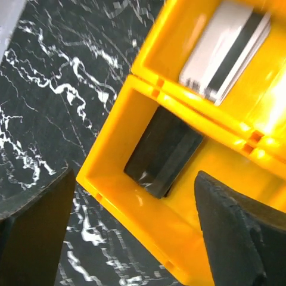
- the orange tray near (151, 221) or the dark credit card near (164, 152) closer to end-of-arm tool: the orange tray
